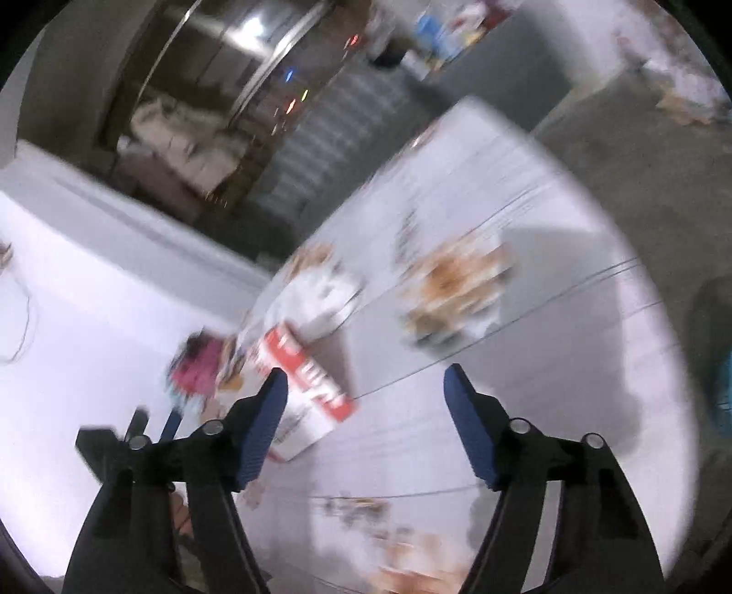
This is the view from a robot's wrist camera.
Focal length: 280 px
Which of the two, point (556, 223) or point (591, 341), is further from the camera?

point (556, 223)

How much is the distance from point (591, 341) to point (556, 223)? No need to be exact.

91 mm

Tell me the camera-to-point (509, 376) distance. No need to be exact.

154 mm

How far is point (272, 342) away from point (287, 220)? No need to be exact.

2475 mm

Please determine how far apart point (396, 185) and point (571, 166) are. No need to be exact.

694 mm

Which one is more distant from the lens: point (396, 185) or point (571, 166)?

point (571, 166)

